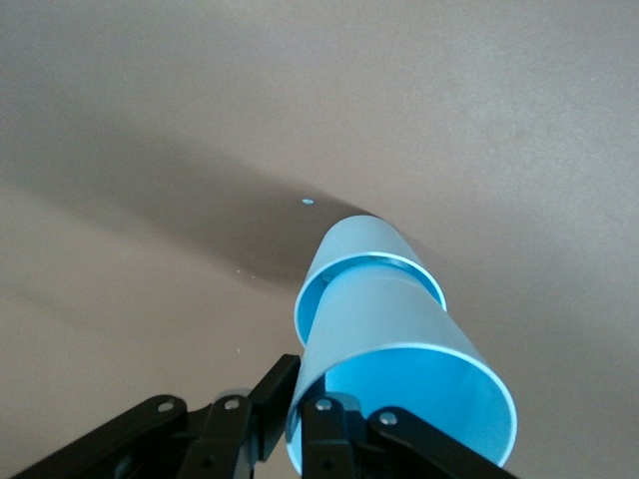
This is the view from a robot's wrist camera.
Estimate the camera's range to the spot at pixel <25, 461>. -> 368 millimetres
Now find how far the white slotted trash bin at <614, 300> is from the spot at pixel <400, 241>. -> No white slotted trash bin in view, so I can't say.
